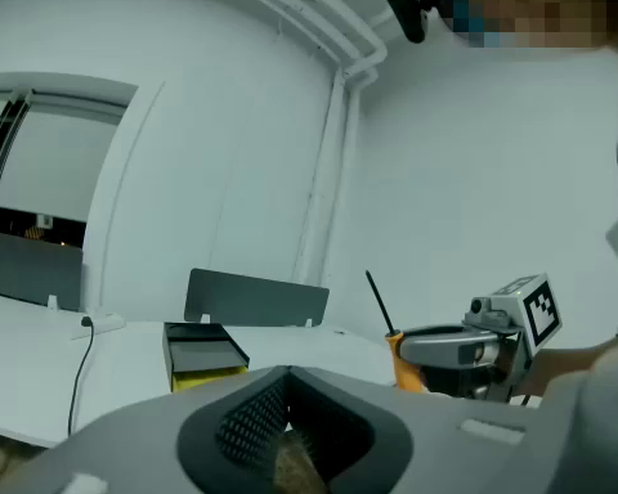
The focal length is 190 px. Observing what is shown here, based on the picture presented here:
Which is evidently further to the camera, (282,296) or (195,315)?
(282,296)

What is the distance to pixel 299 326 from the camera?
106.4cm

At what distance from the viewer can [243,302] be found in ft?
2.779

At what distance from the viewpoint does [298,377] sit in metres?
0.087

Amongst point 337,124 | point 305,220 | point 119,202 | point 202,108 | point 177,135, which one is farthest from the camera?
point 337,124

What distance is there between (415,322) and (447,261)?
36.1 centimetres

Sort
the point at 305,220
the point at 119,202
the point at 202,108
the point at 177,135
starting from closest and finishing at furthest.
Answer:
the point at 119,202, the point at 177,135, the point at 202,108, the point at 305,220

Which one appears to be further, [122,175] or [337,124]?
[337,124]

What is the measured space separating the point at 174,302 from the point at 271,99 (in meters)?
1.269

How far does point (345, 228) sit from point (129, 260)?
1265 millimetres

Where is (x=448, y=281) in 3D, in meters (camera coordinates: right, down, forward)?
(0.725, 0.158, 0.896)

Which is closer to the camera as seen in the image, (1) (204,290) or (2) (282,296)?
(1) (204,290)

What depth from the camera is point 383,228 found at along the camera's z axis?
121.2cm

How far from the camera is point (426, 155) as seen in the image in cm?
111.8

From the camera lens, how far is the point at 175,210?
74.7cm

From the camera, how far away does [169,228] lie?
2.393 ft

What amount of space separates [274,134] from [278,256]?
728 millimetres

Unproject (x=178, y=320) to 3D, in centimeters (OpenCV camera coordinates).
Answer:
(-60.4, 33.6, 73.8)

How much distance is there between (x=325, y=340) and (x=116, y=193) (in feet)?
3.901

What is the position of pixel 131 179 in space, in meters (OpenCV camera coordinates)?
(-0.733, -0.313, 0.618)

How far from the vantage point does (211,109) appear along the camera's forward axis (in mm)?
832

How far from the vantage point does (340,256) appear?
4.348ft

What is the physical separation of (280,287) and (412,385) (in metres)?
0.844
